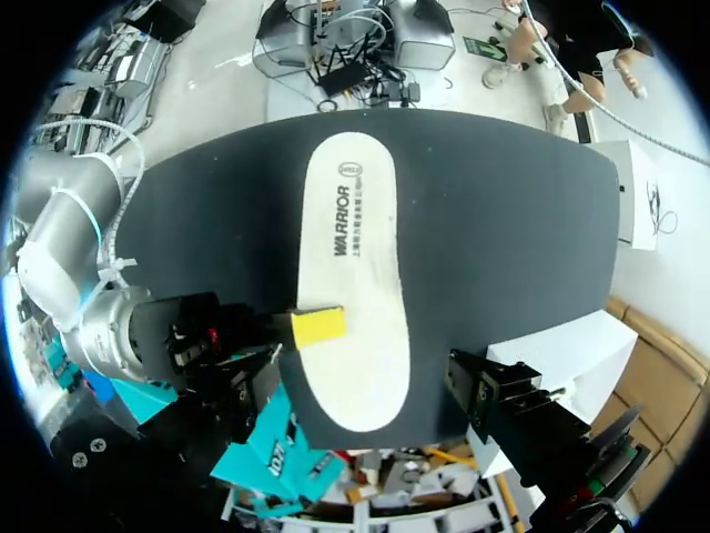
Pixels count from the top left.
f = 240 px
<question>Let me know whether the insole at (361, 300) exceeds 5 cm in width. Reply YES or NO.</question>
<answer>YES</answer>
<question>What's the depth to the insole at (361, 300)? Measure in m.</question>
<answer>0.167 m</answer>
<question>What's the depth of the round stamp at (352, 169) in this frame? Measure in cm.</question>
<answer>15.9 cm</answer>
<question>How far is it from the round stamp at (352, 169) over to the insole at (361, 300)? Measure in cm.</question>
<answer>9.5 cm</answer>
